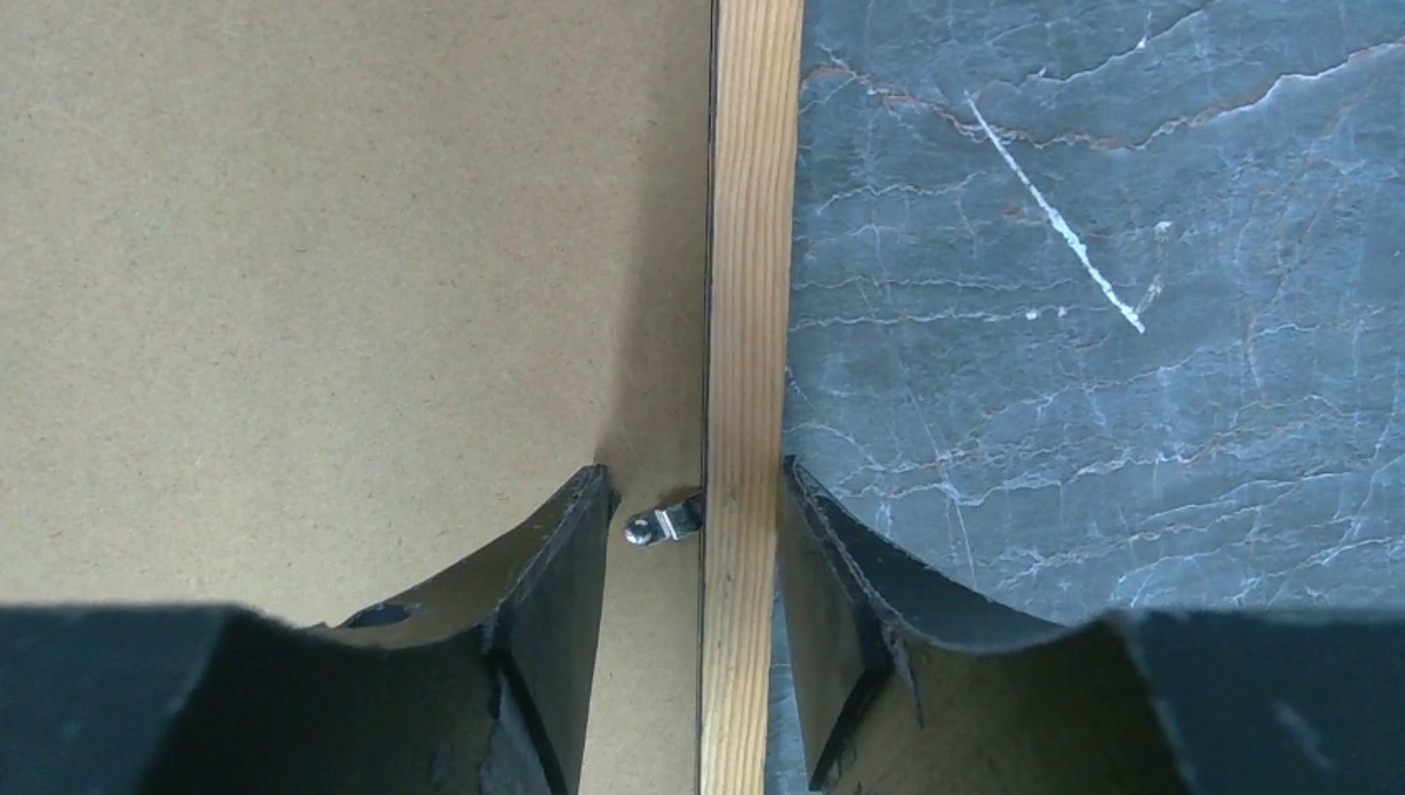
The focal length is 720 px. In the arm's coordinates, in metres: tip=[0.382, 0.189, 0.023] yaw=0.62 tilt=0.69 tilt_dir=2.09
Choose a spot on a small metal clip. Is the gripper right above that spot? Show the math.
Small metal clip: at (660, 527)
Spot straight below the gripper: (687, 462)
Error right in the picture ~ -0.006 m
Error up in the picture ~ -0.015 m
Picture right, in the arm's axes = (cos(yaw), sin(yaw)) = (cos(0.62), sin(0.62)) = (0.814, 0.581)
Picture up, in the arm's axes = (-sin(yaw), cos(yaw)) = (-0.581, 0.814)
Move = error right * picture right + error up * picture up = -0.006 * (0.814, 0.581) + (-0.015) * (-0.581, 0.814) = (0.004, -0.016) m
Goal = tip + move = (0.382, 0.189) + (0.004, -0.016) = (0.386, 0.173) m
Distance to move = sqrt(0.004**2 + (-0.016)**2) = 0.016 m
Lined up (within 0.02 m)? 0.016 < 0.02, so yes
